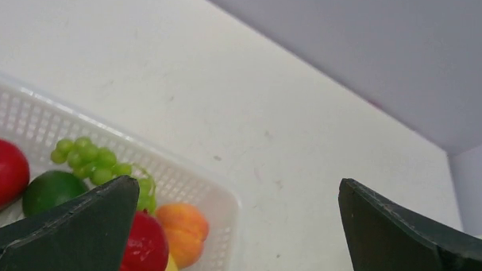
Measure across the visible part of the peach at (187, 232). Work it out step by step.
Actual span ≈ 7.2 cm
Opposite edges: (175, 203), (198, 258)
Span in the image = √((198 − 175)² + (258 − 203)²) = 60 px
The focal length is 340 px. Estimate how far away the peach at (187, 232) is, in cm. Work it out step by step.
Depth = focal length × actual span ÷ span in the image = 340 × 7.2 ÷ 60 = 40.8 cm
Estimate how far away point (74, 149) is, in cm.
36.6
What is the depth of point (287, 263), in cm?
55.8
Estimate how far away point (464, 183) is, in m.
0.988
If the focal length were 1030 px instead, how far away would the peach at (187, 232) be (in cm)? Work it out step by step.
Depth = focal length × actual span ÷ span in the image = 1030 × 7.2 ÷ 60 = 123.6 cm
